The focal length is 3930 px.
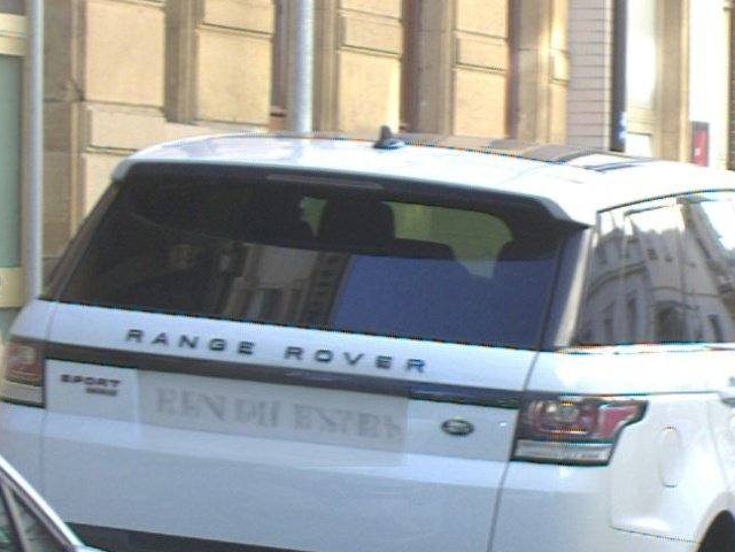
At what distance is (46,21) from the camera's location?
16.8m

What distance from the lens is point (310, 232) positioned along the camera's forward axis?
33.4ft

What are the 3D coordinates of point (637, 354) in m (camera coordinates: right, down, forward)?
(0.69, 0.20, 10.02)

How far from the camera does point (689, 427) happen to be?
1039 centimetres

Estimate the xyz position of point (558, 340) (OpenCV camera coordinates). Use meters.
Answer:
(0.49, 0.16, 9.99)

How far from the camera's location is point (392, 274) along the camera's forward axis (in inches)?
400

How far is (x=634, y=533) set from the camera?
395 inches

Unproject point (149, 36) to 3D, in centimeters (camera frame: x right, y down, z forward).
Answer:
(-97, -105, 1746)

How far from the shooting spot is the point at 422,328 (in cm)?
997

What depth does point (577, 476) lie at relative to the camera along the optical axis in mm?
9933

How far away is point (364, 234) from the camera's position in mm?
10286

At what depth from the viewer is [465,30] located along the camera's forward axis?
2394cm

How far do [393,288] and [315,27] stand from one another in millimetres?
11831
